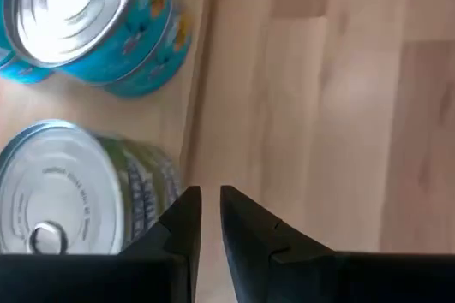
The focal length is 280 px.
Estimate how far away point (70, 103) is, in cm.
20.4
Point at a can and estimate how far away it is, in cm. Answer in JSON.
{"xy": [59, 165], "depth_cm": 12.4}
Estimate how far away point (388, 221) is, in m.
0.16
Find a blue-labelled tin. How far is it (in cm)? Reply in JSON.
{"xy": [87, 34], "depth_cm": 12.1}
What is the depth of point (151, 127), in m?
0.18
